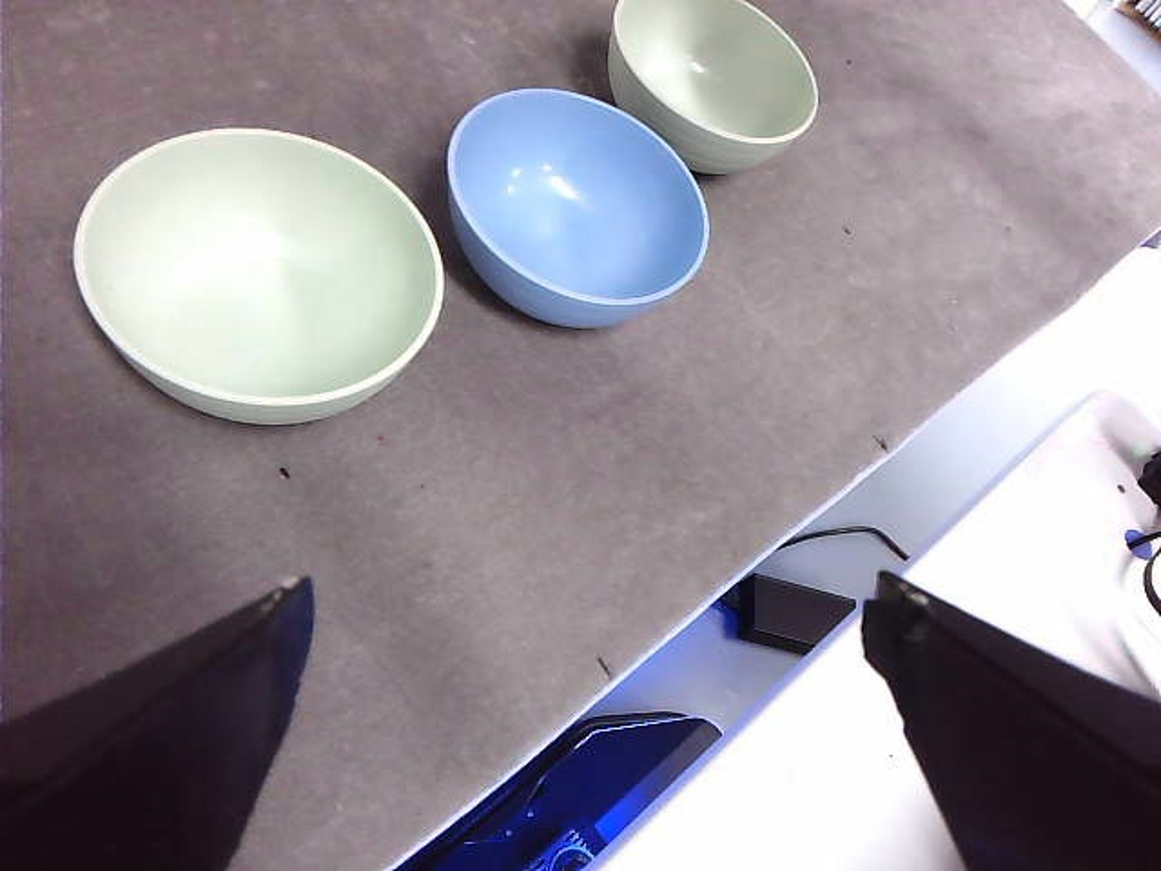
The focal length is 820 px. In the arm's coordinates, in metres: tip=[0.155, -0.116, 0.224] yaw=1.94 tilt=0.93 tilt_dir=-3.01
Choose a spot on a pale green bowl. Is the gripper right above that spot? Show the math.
Pale green bowl: at (260, 273)
Spot straight below the gripper: (416, 807)
Offset right in the picture ≈ -0.096 m
Offset up in the picture ≈ 0.222 m
Picture right, in the arm's axes = (cos(yaw), sin(yaw)) = (cos(1.94), sin(1.94)) = (-0.361, 0.933)
Picture up, in the arm's axes = (-sin(yaw), cos(yaw)) = (-0.933, -0.361)
Move = offset right * picture right + offset up * picture up = -0.096 * (-0.361, 0.933) + 0.222 * (-0.933, -0.361) = (-0.172, -0.170) m
Target = tip + move = (0.155, -0.116) + (-0.172, -0.170) = (-0.017, -0.286) m
Length of the move = sqrt((-0.172)^2 + (-0.170)^2) = 0.242 m
Lined up (within 0.02 m)? 0.242 >= 0.02, so no
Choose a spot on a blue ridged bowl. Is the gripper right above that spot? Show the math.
Blue ridged bowl: at (577, 204)
Spot straight below the gripper: (416, 807)
Offset right in the picture ≈ 0.057 m
Offset up in the picture ≈ 0.318 m
Picture right, in the arm's axes = (cos(yaw), sin(yaw)) = (cos(1.94), sin(1.94)) = (-0.361, 0.933)
Picture up, in the arm's axes = (-sin(yaw), cos(yaw)) = (-0.933, -0.361)
Move = offset right * picture right + offset up * picture up = 0.057 * (-0.361, 0.933) + 0.318 * (-0.933, -0.361) = (-0.317, -0.062) m
Target = tip + move = (0.155, -0.116) + (-0.317, -0.062) = (-0.162, -0.178) m
Length of the move = sqrt((-0.317)^2 + (-0.062)^2) = 0.323 m
Lined up (within 0.02 m)? 0.323 >= 0.02, so no
